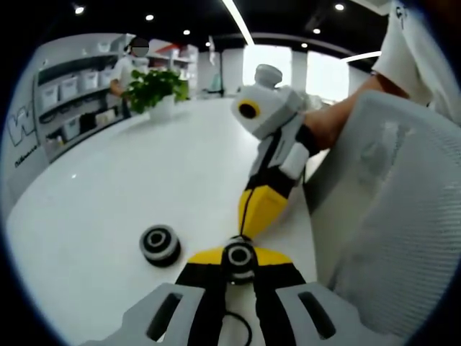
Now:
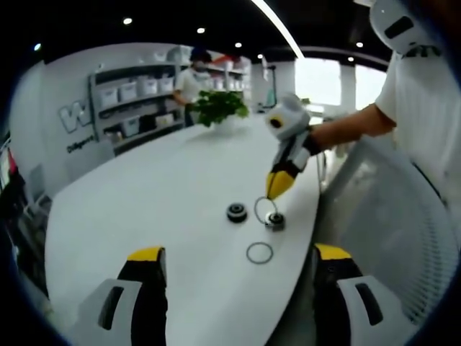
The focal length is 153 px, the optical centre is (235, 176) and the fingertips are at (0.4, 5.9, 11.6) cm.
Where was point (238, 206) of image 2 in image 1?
[160, 234]
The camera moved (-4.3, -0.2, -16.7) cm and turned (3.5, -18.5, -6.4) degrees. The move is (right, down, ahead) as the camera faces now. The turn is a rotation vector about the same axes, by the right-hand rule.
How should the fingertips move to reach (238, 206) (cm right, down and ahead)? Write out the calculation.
In image 1: (160, 234)
Lens distortion: too large to triangulate
Depth by eye: about 31.3 cm
Right of the camera: about 0.8 cm
Down from the camera: about 6.2 cm
From the fingertips = (right, down, depth) - fingertips = (0.8, 6.2, 31.3) - (0.4, 5.9, 11.6) = (0.4, 0.3, 19.7) cm
Would closing now pinch that exact spot? no
